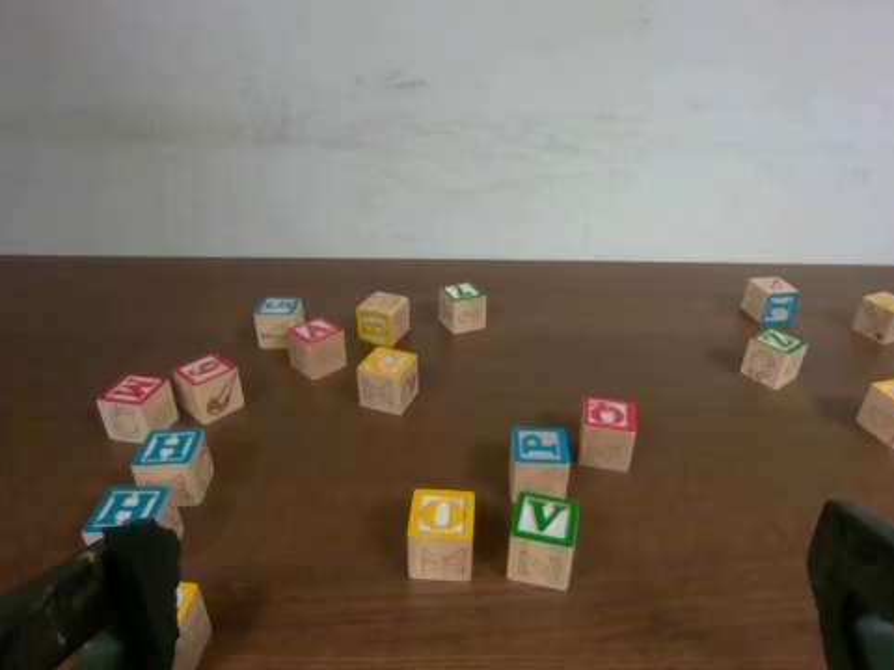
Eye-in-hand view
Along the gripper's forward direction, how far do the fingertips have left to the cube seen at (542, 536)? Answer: Approximately 13.6 cm.
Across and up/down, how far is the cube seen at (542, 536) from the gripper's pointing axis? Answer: 3.1 cm to the right, then 13.1 cm down.
